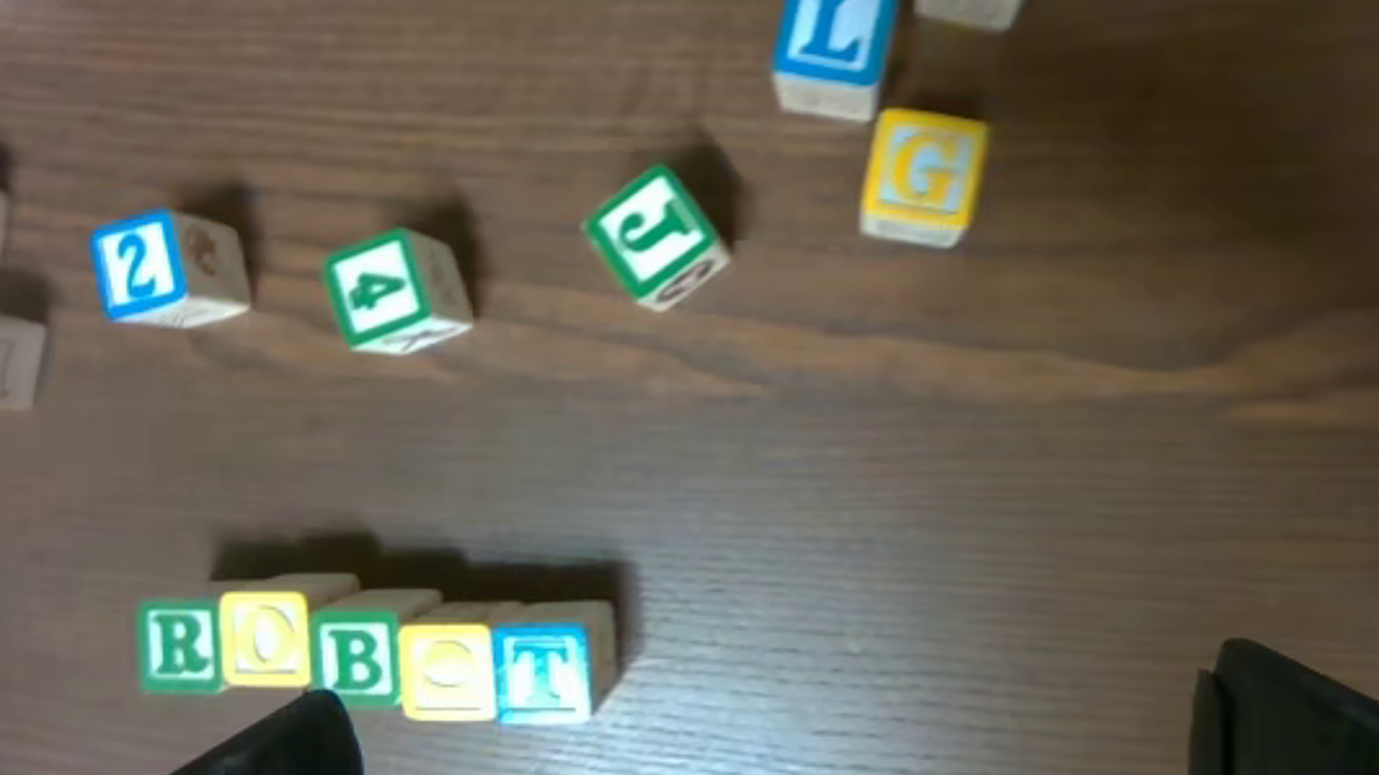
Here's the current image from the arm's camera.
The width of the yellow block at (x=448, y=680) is 3.0 centimeters.
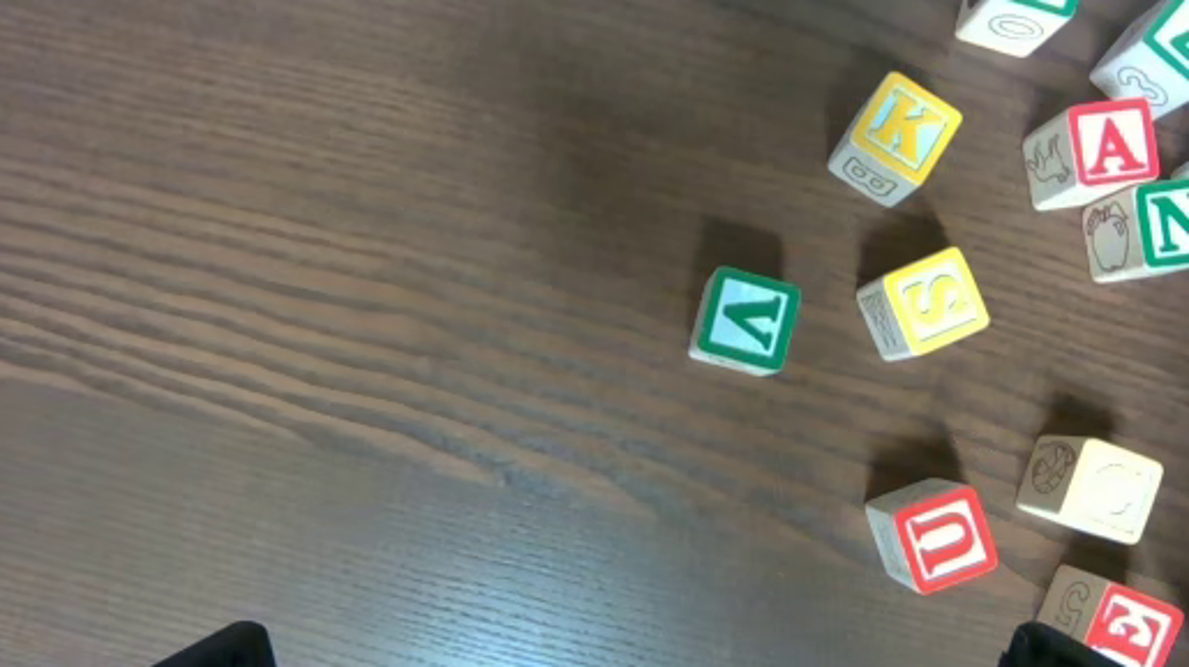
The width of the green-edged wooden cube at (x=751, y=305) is 3.2 centimeters.
